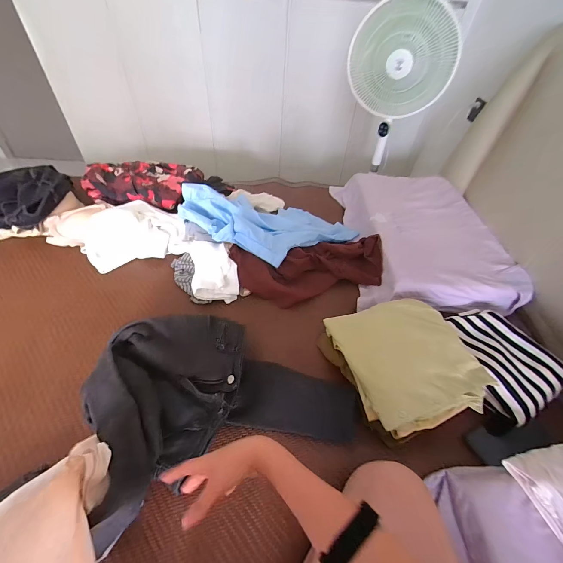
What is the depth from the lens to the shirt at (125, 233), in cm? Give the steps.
Edges: (53, 244), (176, 214)
Physical size across the line of sight: about 38.8 cm
Size in pixels = sqrt((176 - 53)^2 + (244 - 214)^2) = 127 px
Focal length: about 290 px
Depth = focal length * physical size / size in pixels = 290 * 38.8 / 127 = 88.6 cm
